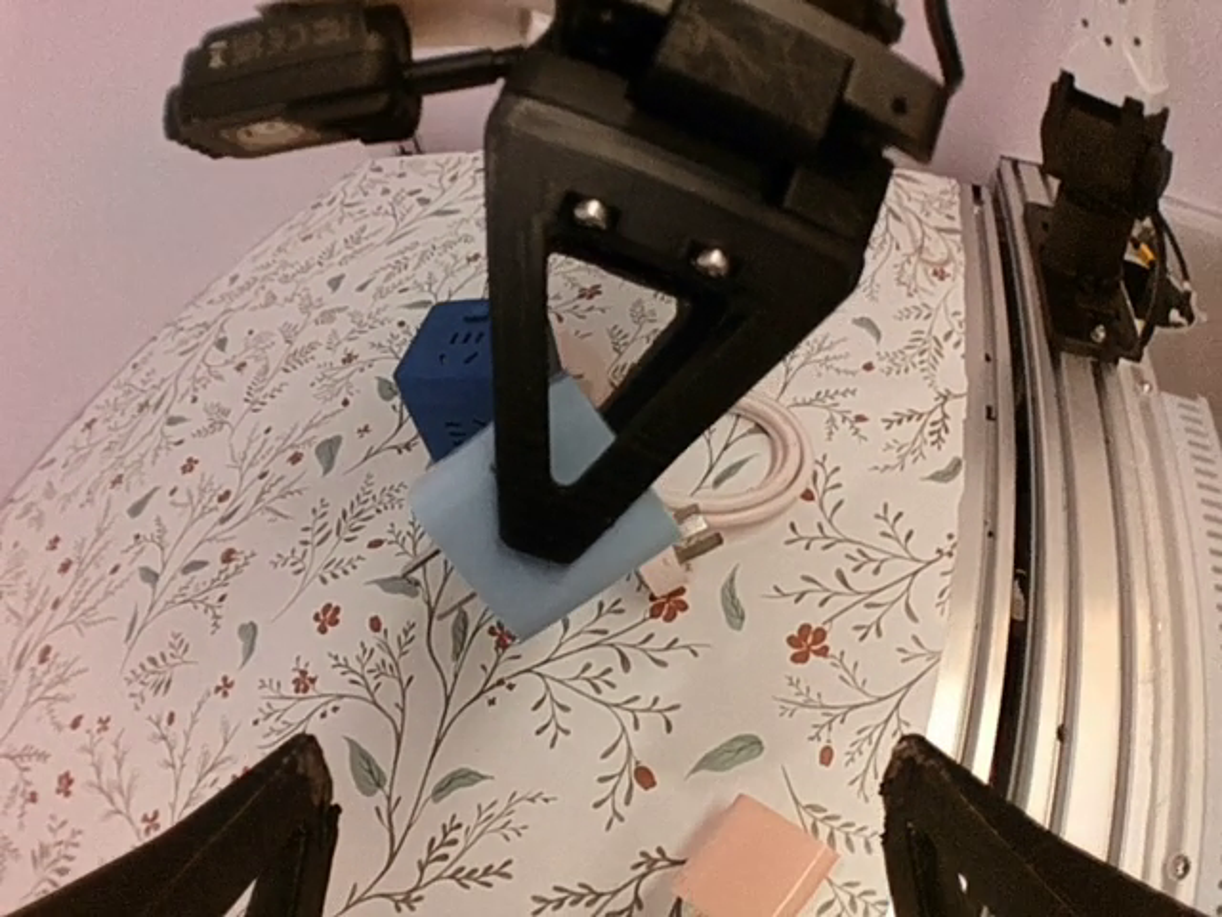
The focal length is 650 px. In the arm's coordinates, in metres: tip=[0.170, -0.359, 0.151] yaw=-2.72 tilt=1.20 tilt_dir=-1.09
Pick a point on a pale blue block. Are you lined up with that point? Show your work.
Pale blue block: pixel (527, 593)
Spot straight below the gripper: (665, 879)
Gap right in the picture ~ -0.018 m
Gap up in the picture ~ 0.042 m
Picture right, in the arm's axes = (cos(yaw), sin(yaw)) = (cos(-2.72), sin(-2.72)) = (-0.912, -0.409)
Picture up, in the arm's axes = (-sin(yaw), cos(yaw)) = (0.409, -0.912)
Move = gap right * picture right + gap up * picture up = -0.018 * (-0.912, -0.409) + 0.042 * (0.409, -0.912) = (0.034, -0.031) m
Target = tip + move = (0.170, -0.359) + (0.034, -0.031) = (0.204, -0.390) m
Distance to move = sqrt(0.034**2 + (-0.031)**2) = 0.046 m
Lined up (within 0.02 m)? 0.046 >= 0.02, so no
